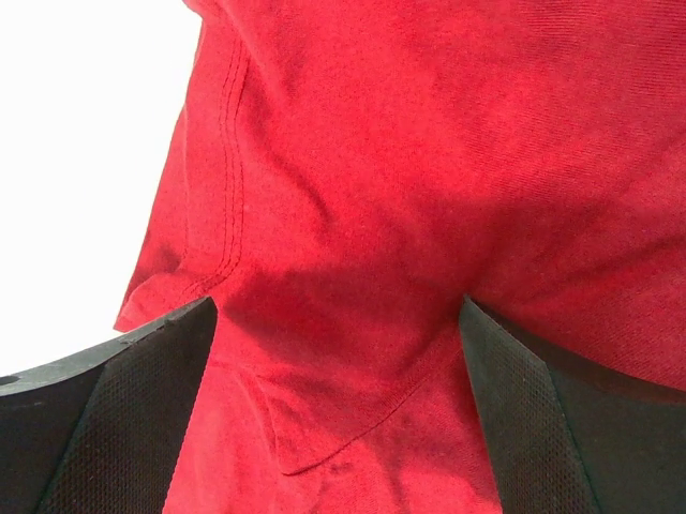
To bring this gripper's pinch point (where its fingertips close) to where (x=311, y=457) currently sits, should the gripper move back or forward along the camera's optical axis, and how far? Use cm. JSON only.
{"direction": "forward", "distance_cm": 3.4}

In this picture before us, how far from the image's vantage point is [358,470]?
0.577 feet

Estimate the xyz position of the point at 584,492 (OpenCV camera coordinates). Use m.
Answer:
(0.040, 0.041, 0.071)

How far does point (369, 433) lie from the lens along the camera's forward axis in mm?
171

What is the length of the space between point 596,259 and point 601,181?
23 millimetres

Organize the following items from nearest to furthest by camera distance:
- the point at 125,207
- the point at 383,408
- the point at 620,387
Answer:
the point at 620,387 → the point at 383,408 → the point at 125,207

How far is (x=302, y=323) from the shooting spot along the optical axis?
6.51 inches

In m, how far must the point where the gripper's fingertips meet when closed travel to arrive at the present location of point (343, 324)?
0.014

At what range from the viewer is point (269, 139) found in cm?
15.3

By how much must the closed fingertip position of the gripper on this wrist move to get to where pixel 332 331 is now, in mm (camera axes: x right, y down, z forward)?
(-2, 11, 14)

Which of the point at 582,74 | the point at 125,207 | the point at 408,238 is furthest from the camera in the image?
the point at 125,207

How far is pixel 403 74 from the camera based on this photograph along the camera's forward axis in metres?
0.133

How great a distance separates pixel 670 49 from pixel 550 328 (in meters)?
0.082

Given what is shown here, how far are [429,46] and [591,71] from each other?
1.81 inches

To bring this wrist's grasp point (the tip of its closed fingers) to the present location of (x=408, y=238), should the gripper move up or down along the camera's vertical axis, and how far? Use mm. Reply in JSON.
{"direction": "up", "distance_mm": 24}

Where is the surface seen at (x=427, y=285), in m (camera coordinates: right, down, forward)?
(0.026, 0.011, 0.148)

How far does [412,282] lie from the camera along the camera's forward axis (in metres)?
0.149

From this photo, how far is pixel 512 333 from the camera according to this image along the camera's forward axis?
0.358ft

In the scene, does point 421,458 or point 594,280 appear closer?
point 594,280

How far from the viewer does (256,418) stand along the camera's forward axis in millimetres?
188

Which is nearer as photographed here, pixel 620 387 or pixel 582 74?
pixel 620 387

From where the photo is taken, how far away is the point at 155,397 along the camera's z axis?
10.6 cm

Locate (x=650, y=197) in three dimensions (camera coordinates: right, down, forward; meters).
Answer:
(0.082, -0.015, 0.114)

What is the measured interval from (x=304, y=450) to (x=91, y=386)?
0.402ft

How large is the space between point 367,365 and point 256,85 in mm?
112

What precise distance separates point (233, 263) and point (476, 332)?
0.096 metres
